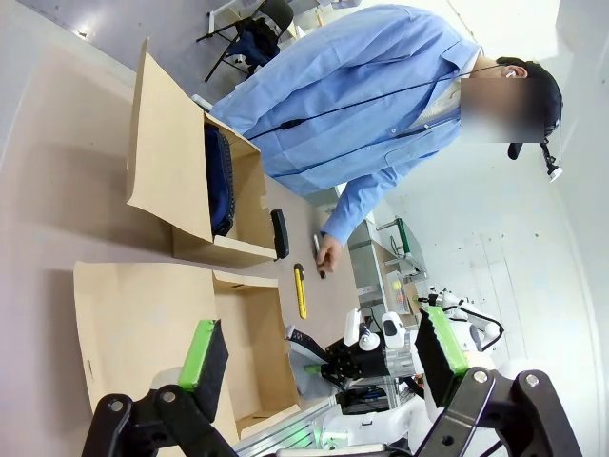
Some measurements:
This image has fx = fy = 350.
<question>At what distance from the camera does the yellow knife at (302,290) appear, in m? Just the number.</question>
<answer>0.87</answer>
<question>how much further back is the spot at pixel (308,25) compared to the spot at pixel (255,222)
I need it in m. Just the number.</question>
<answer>1.80</answer>
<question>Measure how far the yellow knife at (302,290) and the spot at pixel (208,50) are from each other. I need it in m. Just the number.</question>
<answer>2.26</answer>
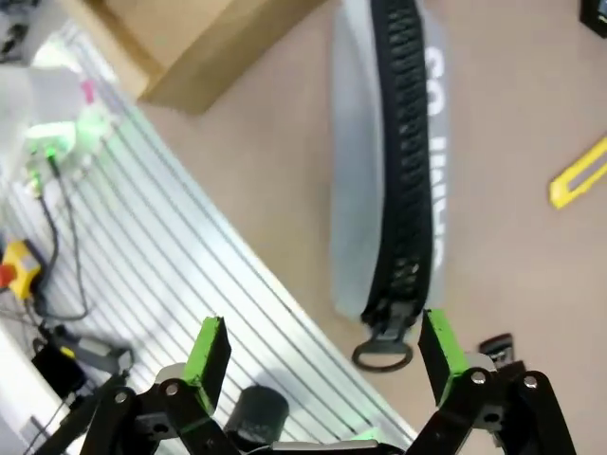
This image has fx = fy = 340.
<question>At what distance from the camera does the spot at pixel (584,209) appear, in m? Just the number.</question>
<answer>0.22</answer>
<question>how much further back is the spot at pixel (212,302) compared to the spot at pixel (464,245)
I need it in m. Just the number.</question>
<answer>0.21</answer>
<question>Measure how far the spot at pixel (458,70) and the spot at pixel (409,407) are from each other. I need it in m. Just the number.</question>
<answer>0.30</answer>
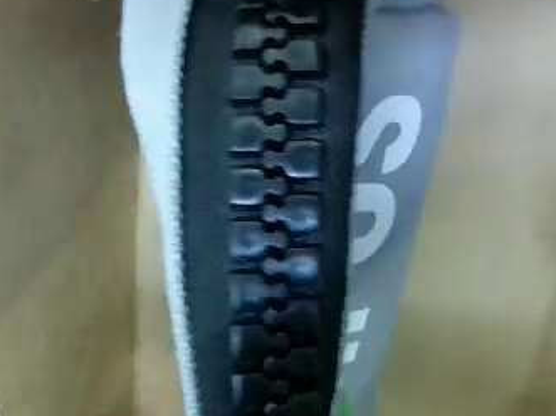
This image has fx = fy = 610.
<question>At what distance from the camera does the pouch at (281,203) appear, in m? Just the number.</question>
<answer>0.08</answer>
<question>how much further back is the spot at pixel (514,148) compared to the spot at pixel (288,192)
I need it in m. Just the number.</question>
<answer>0.09</answer>
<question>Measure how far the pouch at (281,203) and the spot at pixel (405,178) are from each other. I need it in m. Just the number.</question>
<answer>0.08</answer>
